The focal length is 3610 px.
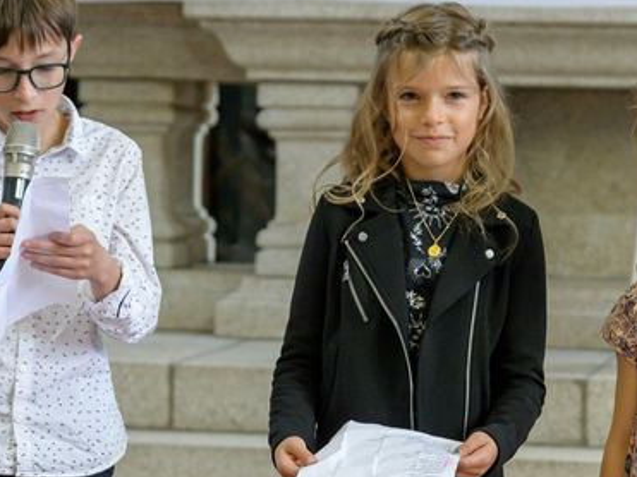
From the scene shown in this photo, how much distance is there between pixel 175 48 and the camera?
441 inches

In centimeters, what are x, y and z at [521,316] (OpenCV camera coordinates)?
(30, 12, 540)

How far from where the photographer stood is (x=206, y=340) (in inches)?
418

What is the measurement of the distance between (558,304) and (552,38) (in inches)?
34.1

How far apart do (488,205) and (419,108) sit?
178 mm

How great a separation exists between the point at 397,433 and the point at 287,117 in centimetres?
547

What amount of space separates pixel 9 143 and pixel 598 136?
6.24m

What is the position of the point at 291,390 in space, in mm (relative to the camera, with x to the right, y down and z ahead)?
(-41, 226, 5375)

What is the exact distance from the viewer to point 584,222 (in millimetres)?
11111

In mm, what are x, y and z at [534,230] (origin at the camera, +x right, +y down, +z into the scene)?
(324, -12, 5411)

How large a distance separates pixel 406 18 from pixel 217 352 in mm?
4719

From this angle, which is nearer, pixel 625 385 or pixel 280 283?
pixel 625 385

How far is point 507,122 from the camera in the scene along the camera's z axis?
5.48 metres

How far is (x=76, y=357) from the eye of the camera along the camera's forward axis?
556 centimetres

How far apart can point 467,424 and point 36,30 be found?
859 mm

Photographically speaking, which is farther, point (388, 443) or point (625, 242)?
point (625, 242)

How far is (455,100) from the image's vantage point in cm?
534

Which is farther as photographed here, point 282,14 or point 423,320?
point 282,14

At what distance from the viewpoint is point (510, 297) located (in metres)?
5.41

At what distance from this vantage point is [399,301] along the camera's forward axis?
530 centimetres

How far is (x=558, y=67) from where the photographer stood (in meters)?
10.4
